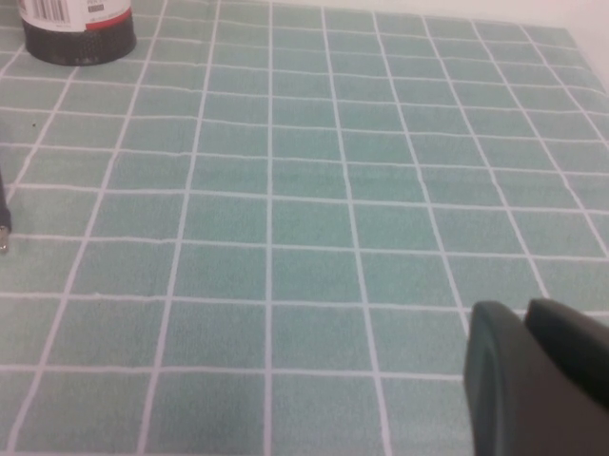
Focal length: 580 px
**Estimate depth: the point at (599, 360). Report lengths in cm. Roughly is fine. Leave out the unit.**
9

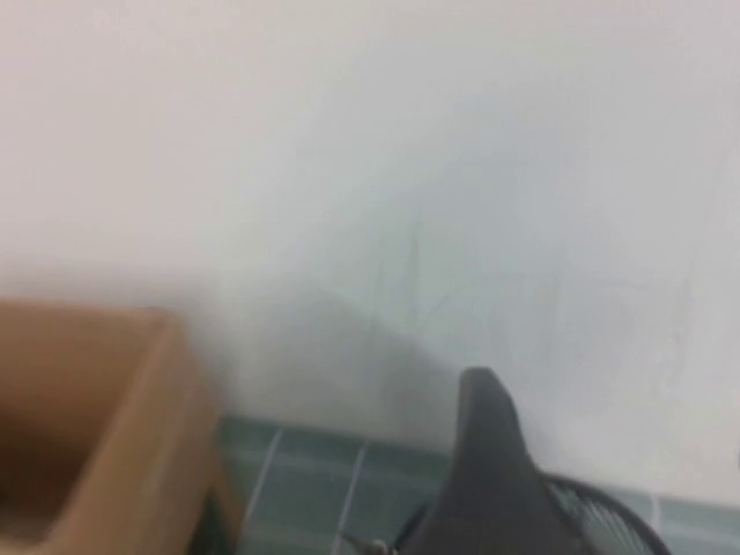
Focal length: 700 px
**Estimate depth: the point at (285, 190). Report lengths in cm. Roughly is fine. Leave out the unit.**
30

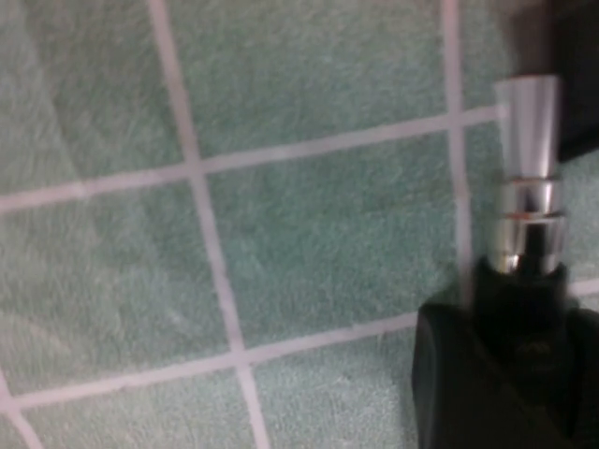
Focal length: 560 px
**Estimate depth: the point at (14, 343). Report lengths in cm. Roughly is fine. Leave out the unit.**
11

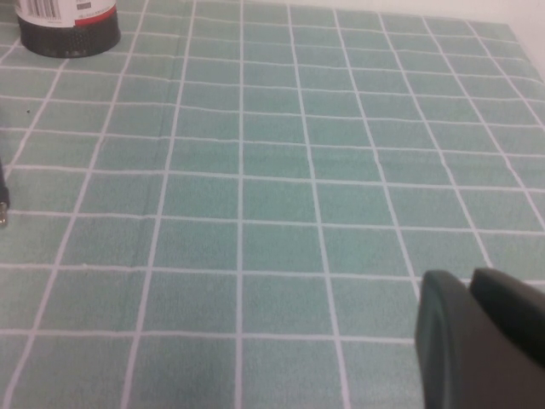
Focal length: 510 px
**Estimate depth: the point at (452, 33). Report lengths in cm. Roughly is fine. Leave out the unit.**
55

